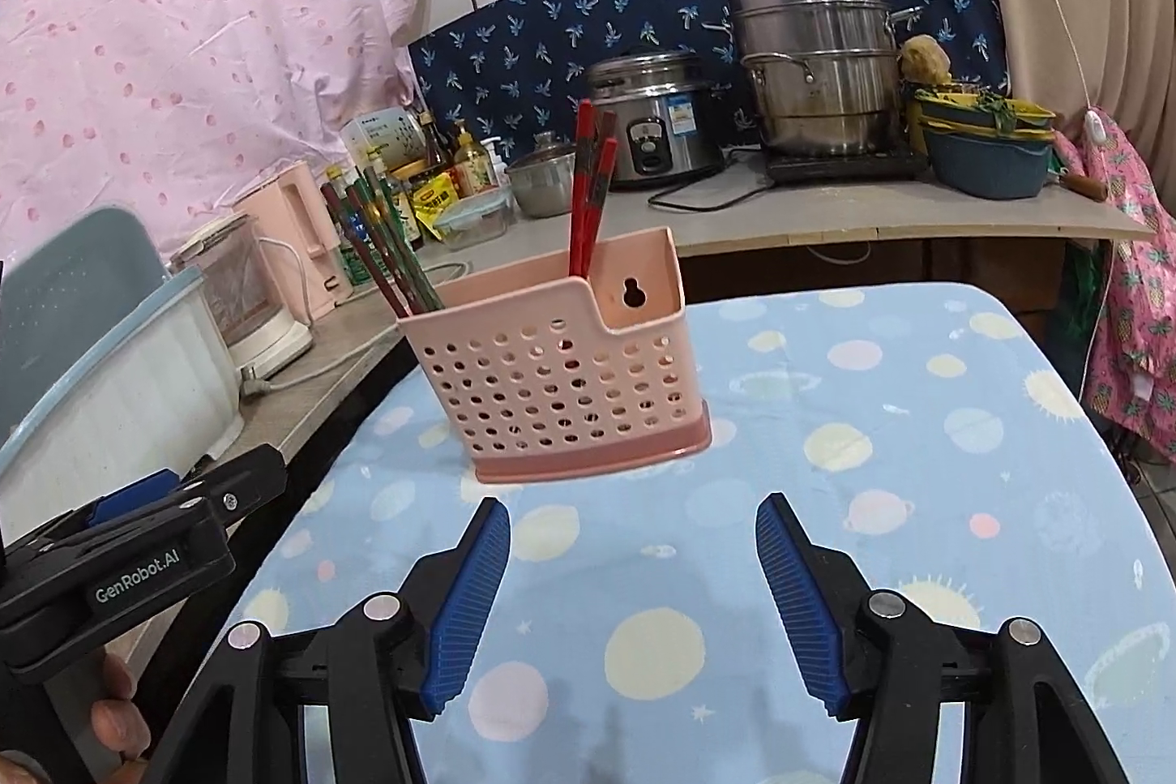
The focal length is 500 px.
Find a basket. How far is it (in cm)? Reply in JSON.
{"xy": [555, 374], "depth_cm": 31.5}
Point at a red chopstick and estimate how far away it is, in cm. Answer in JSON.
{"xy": [587, 125], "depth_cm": 23.6}
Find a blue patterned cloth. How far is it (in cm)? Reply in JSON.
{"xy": [506, 70], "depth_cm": 104.2}
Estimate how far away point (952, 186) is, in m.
0.628
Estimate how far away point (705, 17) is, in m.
0.879
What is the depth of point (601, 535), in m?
0.307
